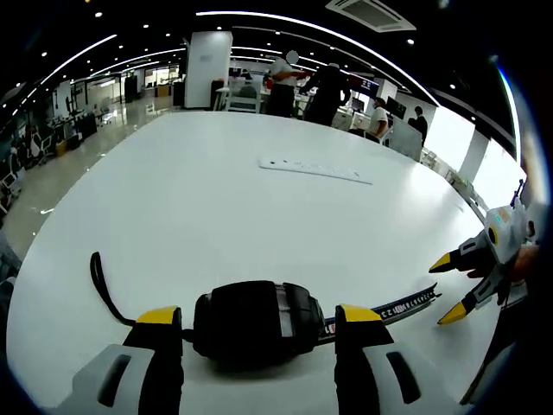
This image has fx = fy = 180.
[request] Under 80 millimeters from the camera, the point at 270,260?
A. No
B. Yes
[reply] A
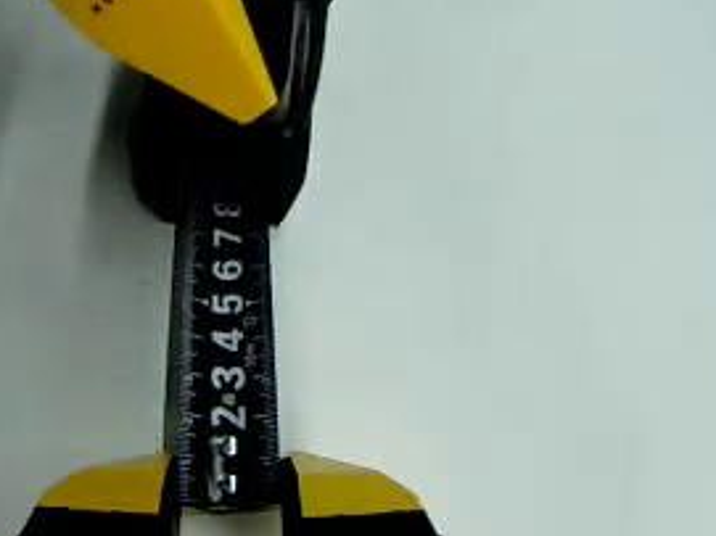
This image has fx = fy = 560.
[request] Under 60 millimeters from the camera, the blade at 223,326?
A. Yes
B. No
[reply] B
